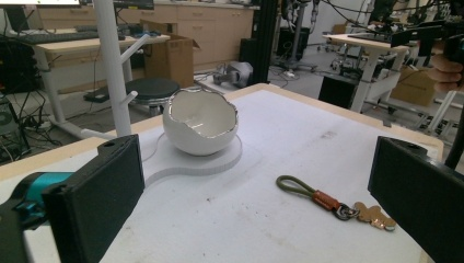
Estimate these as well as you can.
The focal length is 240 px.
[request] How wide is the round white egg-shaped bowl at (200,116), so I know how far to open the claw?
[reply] The round white egg-shaped bowl at (200,116) has a width of 13.0 centimetres.
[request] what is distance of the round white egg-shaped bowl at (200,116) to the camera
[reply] The camera sees the round white egg-shaped bowl at (200,116) at a depth of 47.4 centimetres.
